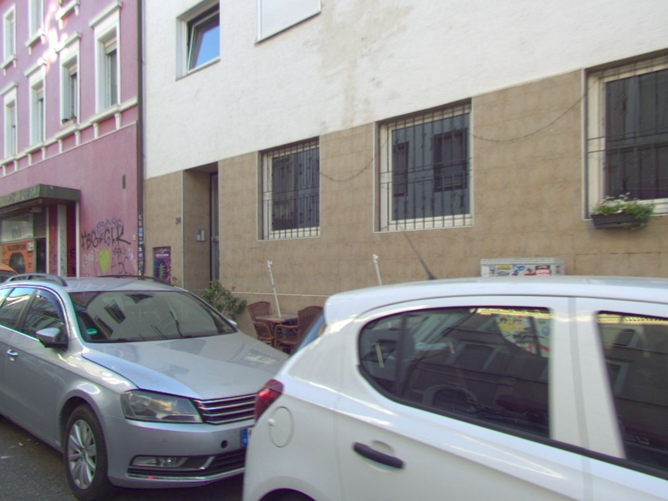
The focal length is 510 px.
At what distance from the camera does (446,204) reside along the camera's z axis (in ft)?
20.4

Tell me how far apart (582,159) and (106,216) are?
10376 millimetres

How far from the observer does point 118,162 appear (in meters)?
11.5

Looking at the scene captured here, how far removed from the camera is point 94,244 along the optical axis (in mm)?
12284

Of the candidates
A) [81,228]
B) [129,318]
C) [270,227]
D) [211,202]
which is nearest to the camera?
[129,318]

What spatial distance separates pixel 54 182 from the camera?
1409cm

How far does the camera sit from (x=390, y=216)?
6874 millimetres

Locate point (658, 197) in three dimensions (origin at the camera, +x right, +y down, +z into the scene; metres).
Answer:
(3.05, -0.48, 4.82)

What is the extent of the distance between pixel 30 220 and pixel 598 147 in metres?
15.8

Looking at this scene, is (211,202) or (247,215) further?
(211,202)

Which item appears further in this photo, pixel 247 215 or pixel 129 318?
pixel 247 215

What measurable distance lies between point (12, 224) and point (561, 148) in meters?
17.2

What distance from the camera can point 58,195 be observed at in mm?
12506

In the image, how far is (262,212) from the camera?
8401mm

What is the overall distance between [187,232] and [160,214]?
904 millimetres

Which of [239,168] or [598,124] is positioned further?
[239,168]

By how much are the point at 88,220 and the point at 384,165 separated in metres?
8.87

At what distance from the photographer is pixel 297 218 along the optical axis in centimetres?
943

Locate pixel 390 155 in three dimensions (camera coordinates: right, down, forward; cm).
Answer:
(76, -126, 692)

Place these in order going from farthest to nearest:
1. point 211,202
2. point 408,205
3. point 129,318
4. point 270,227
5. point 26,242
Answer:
1. point 26,242
2. point 211,202
3. point 270,227
4. point 408,205
5. point 129,318

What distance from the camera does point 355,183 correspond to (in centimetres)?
703

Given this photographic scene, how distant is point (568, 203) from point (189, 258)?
7094 mm

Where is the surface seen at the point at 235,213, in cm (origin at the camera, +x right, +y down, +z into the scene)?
(-172, -62, 879)
